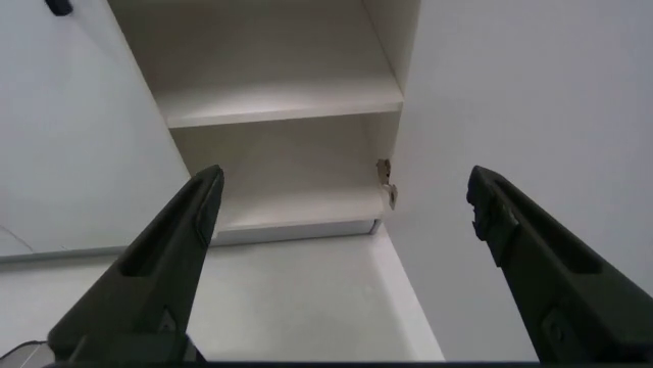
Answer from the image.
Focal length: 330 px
In this image, the depth of pixel column 191, row 273 is roughly 91 mm.
Of pixel column 495, row 184 and pixel column 110, row 117, the one nearer the lens is pixel column 495, row 184.
Between pixel column 110, row 117 and pixel column 563, row 171, the distance is 556 mm.
